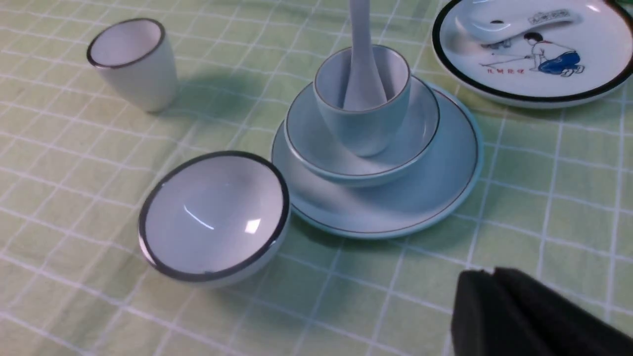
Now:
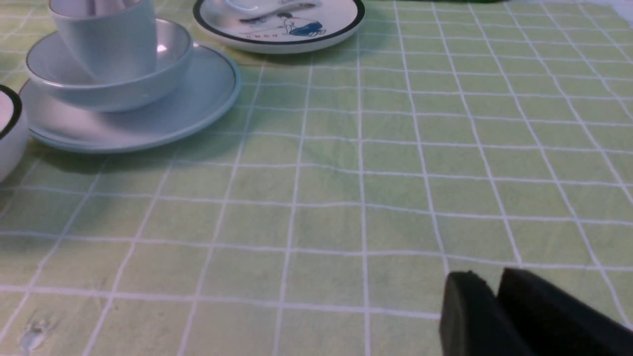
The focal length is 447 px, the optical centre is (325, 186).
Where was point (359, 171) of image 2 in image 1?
[605, 304]
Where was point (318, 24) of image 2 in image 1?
[575, 56]
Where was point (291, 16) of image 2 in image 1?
[541, 38]
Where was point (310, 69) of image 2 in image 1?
[560, 127]
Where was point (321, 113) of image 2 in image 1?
[568, 204]
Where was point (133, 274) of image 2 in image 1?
out of view
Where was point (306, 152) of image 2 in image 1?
[547, 262]
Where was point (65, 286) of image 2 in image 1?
out of view
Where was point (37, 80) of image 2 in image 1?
[295, 156]
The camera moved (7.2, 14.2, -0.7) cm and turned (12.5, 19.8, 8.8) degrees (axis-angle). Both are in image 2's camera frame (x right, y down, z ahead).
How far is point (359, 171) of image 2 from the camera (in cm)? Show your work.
In image 1: (605, 304)
Lens distortion: small
Without the rotation = (605, 304) rotated by (-12.5, -19.8, -8.8) degrees = (454, 359)
Parallax in y = 359 - 171 = 188 px
Pixels from centre = 359 - 186 = 173 px
Depth = (focal length * move down - pixels from centre * move ahead) / parallax = (447 * 14.2 - 173 * (-0.7)) / 188 = (6347.4 - (-121.1)) / 188 = 6468.5 / 188 = 34.4 cm
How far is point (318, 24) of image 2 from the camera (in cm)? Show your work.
In image 1: (575, 56)
Lens distortion: small
Without the rotation = (575, 56) rotated by (-12.5, -19.8, -8.8) degrees = (382, 146)
Parallax in y = 146 - 24 = 122 px
Pixels from centre = 146 - 186 = -40 px
Depth = (focal length * move down - pixels from centre * move ahead) / parallax = (447 * 14.2 - (-40) * (-0.7)) / 122 = (6347.4 - 28) / 122 = 6319.4 / 122 = 51.8 cm
